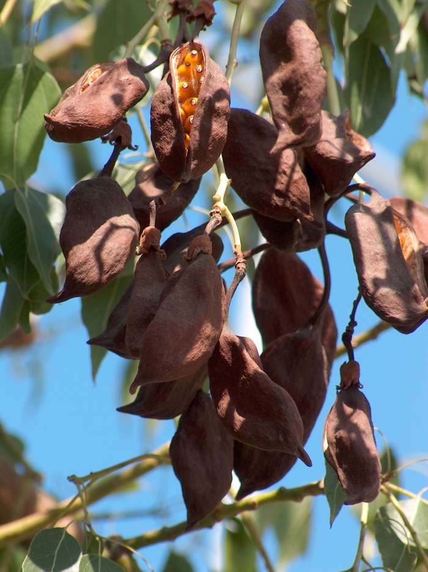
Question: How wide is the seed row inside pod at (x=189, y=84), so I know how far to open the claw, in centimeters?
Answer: 1.0 cm

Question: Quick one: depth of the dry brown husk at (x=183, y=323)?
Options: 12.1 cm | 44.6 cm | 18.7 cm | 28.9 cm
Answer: 44.6 cm

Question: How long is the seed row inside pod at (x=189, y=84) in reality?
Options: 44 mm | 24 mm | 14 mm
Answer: 44 mm

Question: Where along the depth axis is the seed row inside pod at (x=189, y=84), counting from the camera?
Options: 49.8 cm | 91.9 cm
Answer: 49.8 cm

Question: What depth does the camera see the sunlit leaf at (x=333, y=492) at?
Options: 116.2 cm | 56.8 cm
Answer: 56.8 cm

